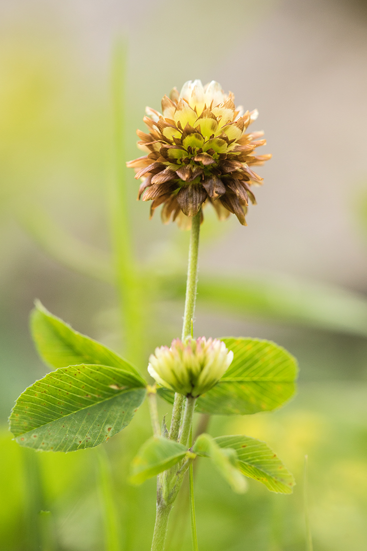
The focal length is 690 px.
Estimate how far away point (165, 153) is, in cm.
9.7
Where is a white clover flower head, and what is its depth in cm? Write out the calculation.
Position in the image: (191, 365)
Edges: (148, 372), (233, 357)
Size in pixels = sqrt((233 - 148)^2 + (372 - 357)^2) = 86 px
Real size ≈ 1.1 cm
Distance from the camera = focal length * real size / size in pixels = 690 * 1.1 / 86 = 8.8 cm
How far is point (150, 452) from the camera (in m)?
0.08
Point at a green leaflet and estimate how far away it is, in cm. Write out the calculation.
Position in the image: (249, 380)
Edges: (169, 402), (295, 360)
Size in pixels = sqrt((295 - 169)^2 + (402 - 360)^2) = 133 px
Real size ≈ 2.1 cm
Distance from the camera = focal length * real size / size in pixels = 690 * 2.1 / 133 = 10.9 cm
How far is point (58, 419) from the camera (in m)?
0.10
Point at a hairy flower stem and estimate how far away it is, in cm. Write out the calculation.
Position in the image: (187, 315)
Edges: (174, 439), (199, 211)
Size in pixels = sqrt((199 - 174)^2 + (439 - 211)^2) = 229 px
Real size ≈ 3.1 cm
Distance from the camera = focal length * real size / size in pixels = 690 * 3.1 / 229 = 9.3 cm
